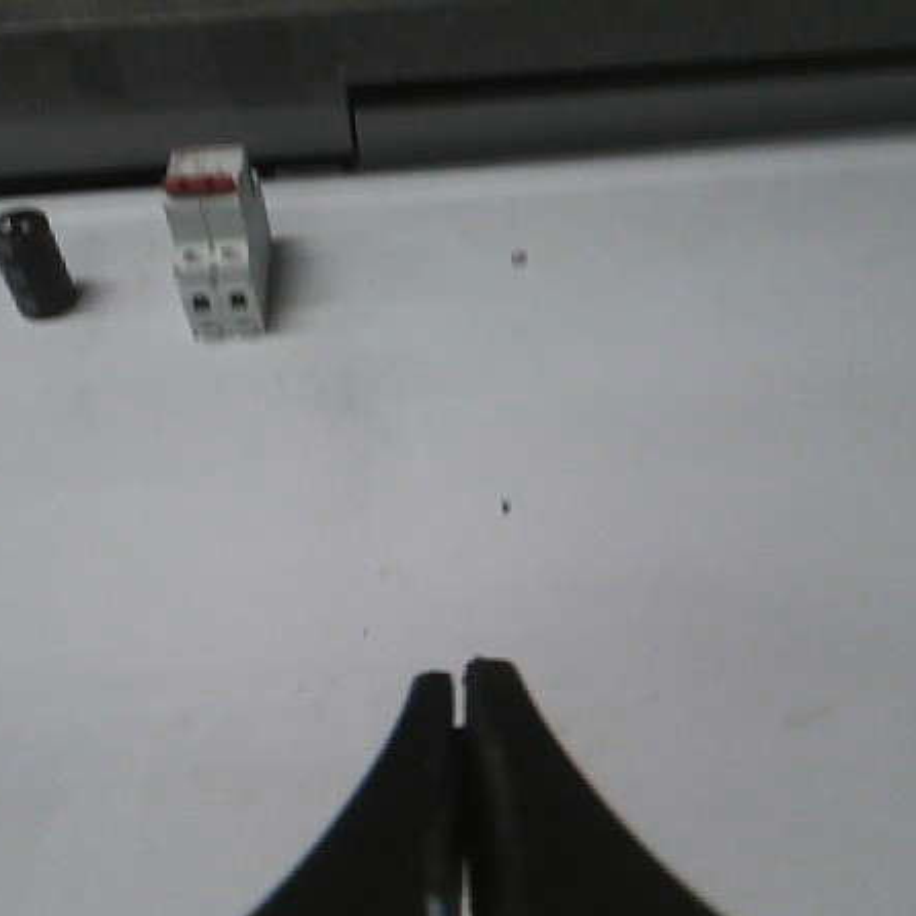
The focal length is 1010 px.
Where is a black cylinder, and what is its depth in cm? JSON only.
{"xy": [21, 241], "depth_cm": 46.7}
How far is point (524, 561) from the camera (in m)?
0.40
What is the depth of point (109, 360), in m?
0.48
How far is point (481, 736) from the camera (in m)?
0.10
